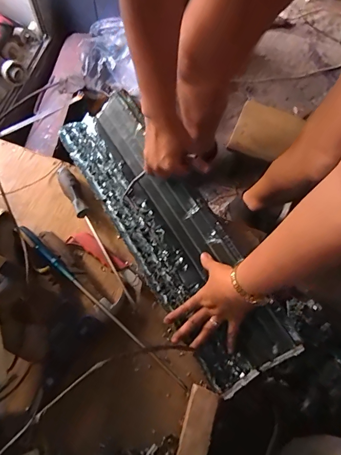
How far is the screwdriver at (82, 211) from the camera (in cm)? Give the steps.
Edges: (62, 166), (133, 308)
Actual size across the view ≈ 29.1 cm
Apparent size = sqrt((133 - 62)^2 + (308 - 166)^2) = 159 px
Focal length ≈ 340 px
Distance = focal length * actual size / apparent size = 340 * 29.1 / 159 = 62.2 cm
